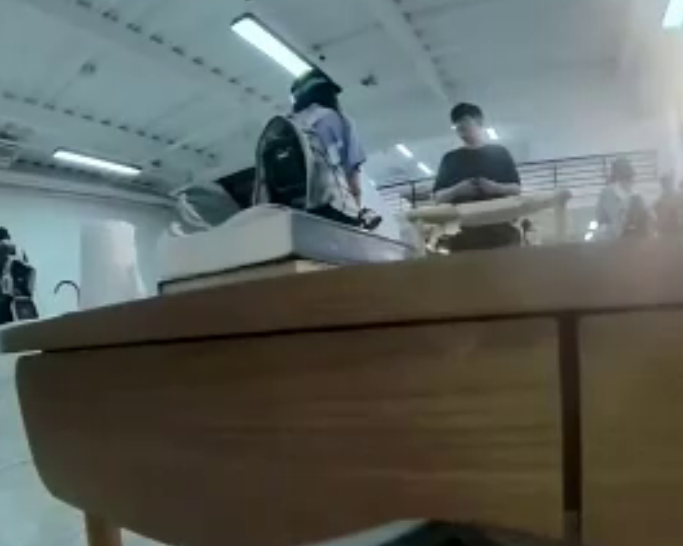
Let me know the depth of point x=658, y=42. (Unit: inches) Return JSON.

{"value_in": 108.2}

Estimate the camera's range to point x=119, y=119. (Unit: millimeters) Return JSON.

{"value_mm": 4517}

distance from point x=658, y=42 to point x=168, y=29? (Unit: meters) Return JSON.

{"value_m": 4.435}

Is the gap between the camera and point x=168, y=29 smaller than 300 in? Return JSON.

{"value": true}

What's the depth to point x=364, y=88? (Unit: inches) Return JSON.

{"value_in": 167.9}

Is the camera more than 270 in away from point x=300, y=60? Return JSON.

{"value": false}

